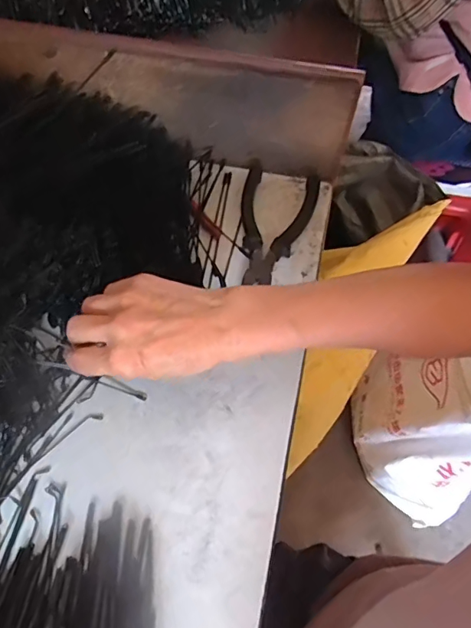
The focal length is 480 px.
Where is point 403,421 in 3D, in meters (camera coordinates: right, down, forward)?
(0.306, 0.196, 0.885)

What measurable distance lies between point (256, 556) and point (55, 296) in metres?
0.240

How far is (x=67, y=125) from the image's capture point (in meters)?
0.430

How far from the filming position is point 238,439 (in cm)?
36.9

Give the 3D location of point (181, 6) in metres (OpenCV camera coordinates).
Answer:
(-0.073, -0.411, 0.638)

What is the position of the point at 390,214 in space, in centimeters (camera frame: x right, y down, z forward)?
(23.3, -15.0, 72.2)

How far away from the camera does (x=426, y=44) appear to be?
2.496 ft

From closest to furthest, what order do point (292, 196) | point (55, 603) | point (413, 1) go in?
1. point (55, 603)
2. point (292, 196)
3. point (413, 1)

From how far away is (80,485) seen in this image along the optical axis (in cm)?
34.9

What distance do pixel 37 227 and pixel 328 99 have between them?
0.279 m

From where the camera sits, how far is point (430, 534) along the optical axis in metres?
1.018

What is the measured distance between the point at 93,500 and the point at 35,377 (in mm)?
105

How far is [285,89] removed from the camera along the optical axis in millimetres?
429

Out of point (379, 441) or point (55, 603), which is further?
point (379, 441)

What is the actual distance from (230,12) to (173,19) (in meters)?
0.097

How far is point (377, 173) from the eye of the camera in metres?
0.728

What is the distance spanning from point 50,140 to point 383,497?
96.5 centimetres

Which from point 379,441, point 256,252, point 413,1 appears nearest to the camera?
point 256,252

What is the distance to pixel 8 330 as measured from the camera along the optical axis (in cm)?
36.7

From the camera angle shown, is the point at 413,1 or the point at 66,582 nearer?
the point at 66,582

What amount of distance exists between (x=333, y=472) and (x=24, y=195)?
35.95 inches

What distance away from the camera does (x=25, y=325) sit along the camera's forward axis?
371 mm

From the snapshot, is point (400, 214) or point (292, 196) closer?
point (292, 196)
